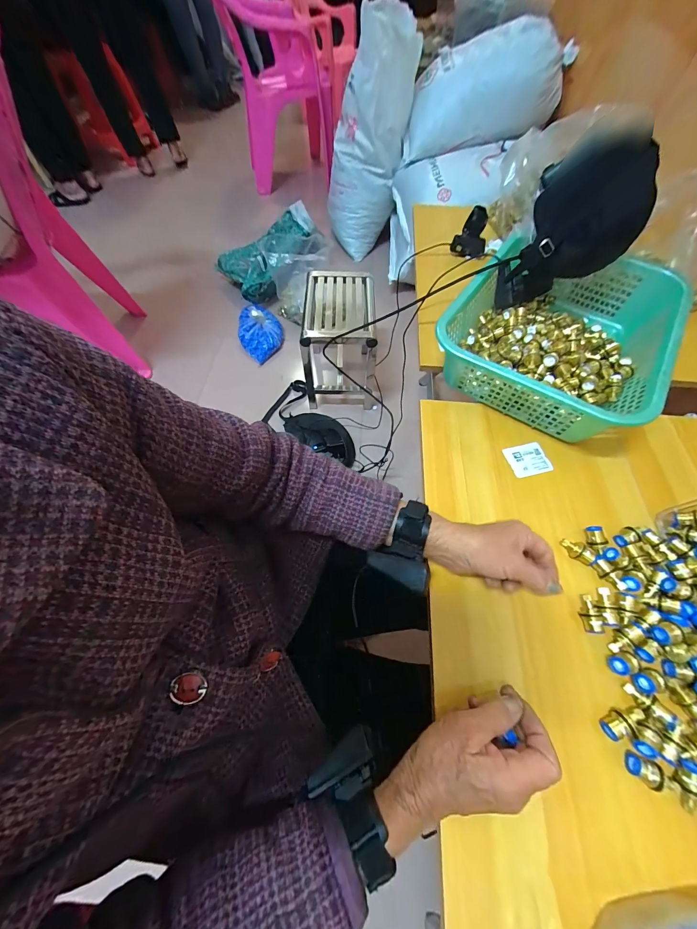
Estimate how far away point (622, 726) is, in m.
0.300
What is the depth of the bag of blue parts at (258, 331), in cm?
125.5
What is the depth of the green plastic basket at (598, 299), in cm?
51.7
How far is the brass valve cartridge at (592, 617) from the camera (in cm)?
35.4
